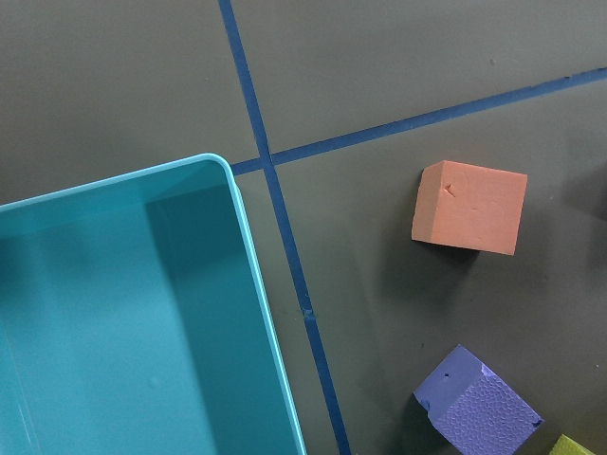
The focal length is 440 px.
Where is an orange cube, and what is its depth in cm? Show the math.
Pixel: (469, 206)
Edge pixels: (418, 198), (519, 216)
Size in pixels = √((519 - 418)² + (216 - 198)²) = 103 px
Physical size ≈ 7.7 cm
Depth = focal length · physical size / size in pixels = 440 · 7.7 / 103 = 32.9 cm
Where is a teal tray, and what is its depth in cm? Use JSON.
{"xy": [139, 346], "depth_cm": 37.3}
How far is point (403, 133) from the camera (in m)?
0.37
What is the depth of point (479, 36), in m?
0.37
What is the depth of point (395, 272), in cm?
37.8
